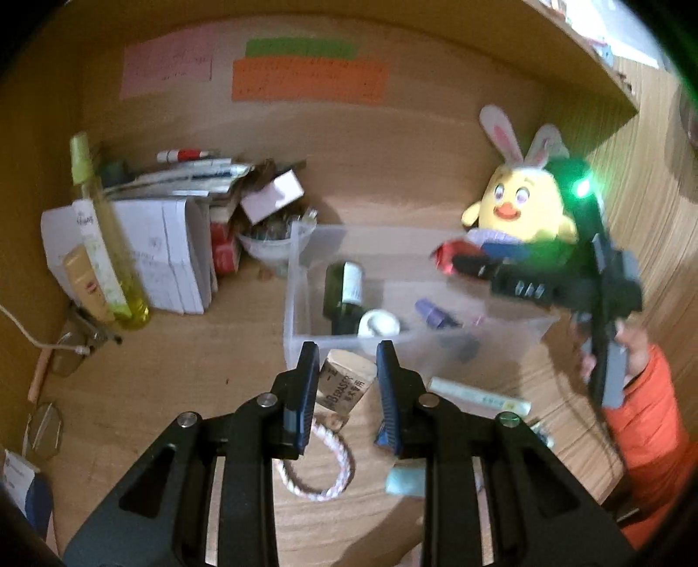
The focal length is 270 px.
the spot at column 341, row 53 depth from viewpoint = 0.257 meters
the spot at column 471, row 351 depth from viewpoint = 0.207 meters
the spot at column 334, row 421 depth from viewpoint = 0.192 meters
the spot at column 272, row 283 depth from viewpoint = 0.321 meters
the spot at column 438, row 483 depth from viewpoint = 0.045 meters
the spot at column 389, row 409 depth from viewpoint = 0.083 meters
